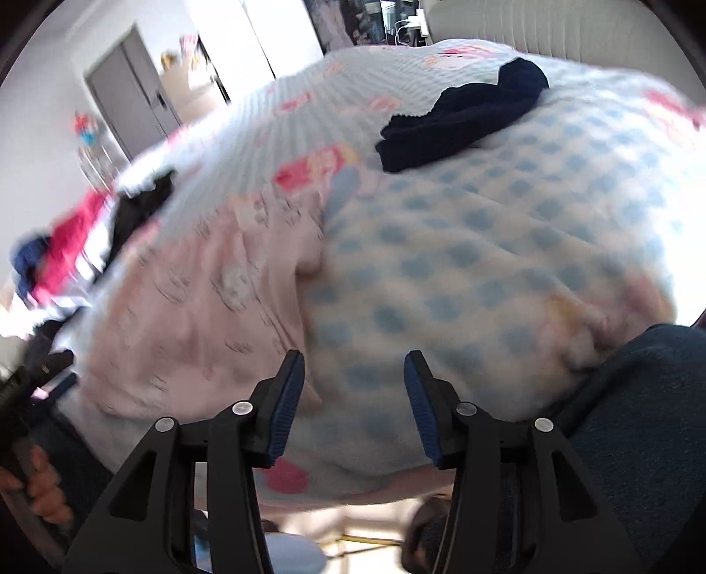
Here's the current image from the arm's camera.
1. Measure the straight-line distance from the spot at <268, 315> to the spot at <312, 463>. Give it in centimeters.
9
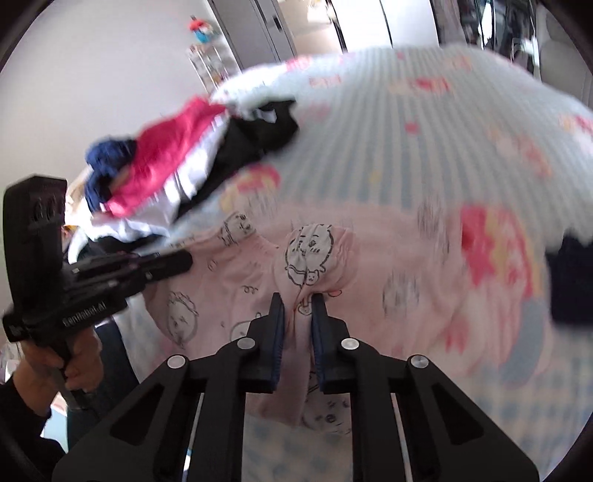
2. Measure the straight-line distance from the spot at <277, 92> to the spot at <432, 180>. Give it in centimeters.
74
